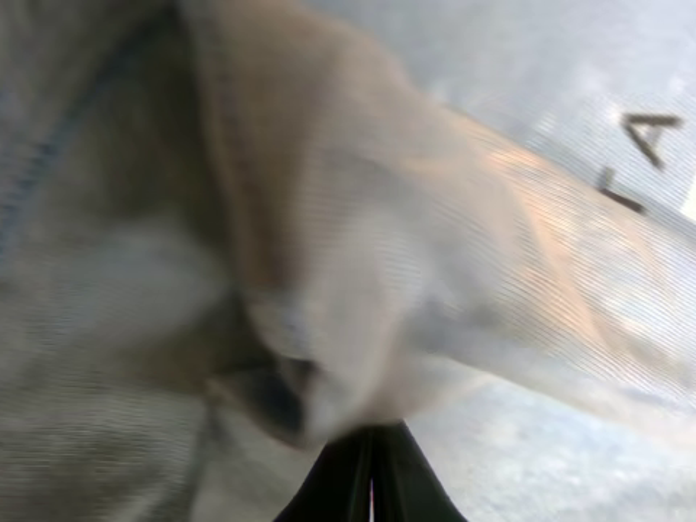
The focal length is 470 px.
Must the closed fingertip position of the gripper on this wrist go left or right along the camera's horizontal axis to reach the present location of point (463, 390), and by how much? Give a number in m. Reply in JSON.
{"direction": "right", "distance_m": 0.022}

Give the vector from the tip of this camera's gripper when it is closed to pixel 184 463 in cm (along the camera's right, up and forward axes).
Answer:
(-3.9, -0.8, 0.4)

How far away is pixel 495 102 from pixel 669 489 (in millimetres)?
128

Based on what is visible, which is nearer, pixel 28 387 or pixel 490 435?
pixel 28 387

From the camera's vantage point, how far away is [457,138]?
8.9 centimetres

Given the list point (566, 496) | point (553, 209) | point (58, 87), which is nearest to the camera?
point (58, 87)

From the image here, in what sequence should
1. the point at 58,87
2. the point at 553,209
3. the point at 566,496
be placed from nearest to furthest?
the point at 58,87 < the point at 553,209 < the point at 566,496

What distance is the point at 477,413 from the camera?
11.3cm

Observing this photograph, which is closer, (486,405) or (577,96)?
(577,96)

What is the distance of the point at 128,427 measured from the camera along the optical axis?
9.4 centimetres

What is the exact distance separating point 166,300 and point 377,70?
0.06m

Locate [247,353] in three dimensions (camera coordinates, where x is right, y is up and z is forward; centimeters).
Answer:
(-2.0, -1.8, 9.5)

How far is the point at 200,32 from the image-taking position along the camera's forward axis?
0.07 m

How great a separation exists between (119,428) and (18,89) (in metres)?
0.06

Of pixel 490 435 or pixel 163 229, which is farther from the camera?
pixel 490 435

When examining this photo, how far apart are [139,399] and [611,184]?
0.11 m

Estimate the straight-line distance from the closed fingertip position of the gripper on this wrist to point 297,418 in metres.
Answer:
0.01

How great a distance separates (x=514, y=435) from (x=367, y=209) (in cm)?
7.3

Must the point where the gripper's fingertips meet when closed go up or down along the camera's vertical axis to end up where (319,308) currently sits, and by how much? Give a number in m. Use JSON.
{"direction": "up", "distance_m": 0.025}

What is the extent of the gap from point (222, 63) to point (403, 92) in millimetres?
31

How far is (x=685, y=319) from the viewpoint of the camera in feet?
0.37

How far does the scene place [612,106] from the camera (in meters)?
0.10

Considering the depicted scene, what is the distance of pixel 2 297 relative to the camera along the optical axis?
0.08 meters

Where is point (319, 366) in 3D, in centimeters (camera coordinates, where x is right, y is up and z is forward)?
(-0.5, -2.1, 9.3)

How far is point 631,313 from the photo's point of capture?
107 mm

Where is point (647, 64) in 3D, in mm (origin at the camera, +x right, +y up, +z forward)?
(62, 41, 93)

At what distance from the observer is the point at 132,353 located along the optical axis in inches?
3.57
